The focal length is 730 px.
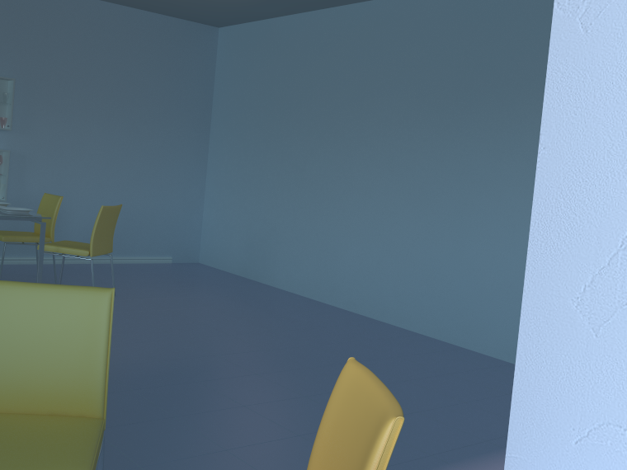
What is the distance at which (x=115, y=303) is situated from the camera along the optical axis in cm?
522

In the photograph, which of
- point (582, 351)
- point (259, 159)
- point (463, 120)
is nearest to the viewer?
point (582, 351)

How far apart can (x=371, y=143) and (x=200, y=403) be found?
2983 mm

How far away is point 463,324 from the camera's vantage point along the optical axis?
491 centimetres

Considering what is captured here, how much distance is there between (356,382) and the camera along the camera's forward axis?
136 cm

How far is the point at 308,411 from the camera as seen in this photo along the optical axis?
3.29 metres

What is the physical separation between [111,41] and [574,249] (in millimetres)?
6758

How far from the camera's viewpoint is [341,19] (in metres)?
6.14

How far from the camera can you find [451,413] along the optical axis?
11.4ft

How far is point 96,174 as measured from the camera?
6.93 meters

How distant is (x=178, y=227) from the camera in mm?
7589

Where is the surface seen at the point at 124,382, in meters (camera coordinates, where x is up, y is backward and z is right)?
(-0.69, -3.44, -0.89)

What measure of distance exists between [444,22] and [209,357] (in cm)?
295

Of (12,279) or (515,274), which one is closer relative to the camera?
(515,274)

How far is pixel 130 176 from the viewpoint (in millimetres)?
7167

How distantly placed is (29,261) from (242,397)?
156 inches

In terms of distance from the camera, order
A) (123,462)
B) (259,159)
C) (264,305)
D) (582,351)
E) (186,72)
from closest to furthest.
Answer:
(582,351)
(123,462)
(264,305)
(259,159)
(186,72)

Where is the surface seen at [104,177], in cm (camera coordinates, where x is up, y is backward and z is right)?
(55, -699, -202)

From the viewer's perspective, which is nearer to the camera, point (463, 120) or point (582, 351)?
point (582, 351)

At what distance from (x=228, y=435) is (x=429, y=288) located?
257 centimetres

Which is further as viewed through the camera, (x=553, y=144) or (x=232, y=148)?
(x=232, y=148)

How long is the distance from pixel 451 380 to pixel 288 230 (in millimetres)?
2780

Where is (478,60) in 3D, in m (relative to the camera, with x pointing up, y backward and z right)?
(1.19, -4.99, 1.12)
